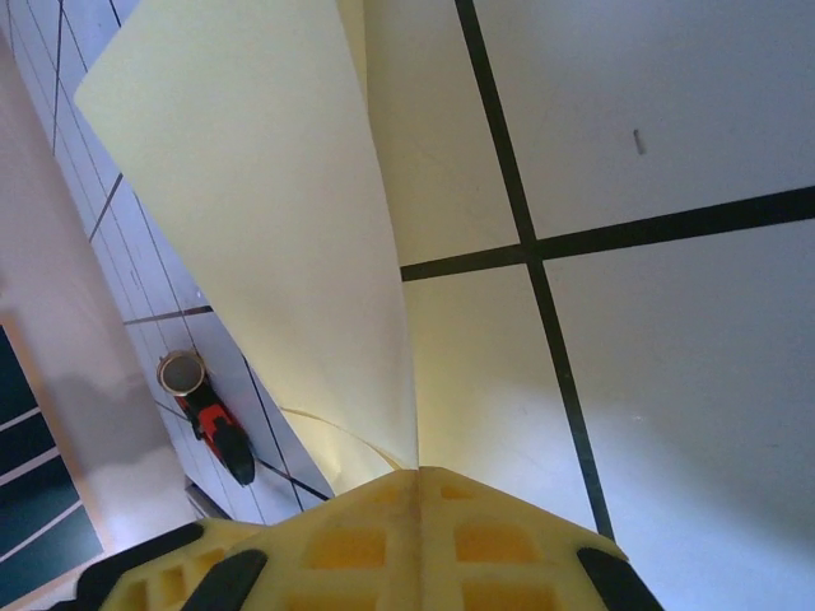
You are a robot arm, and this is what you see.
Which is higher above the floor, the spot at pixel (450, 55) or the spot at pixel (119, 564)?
the spot at pixel (119, 564)
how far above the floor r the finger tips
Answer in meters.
~0.03 metres
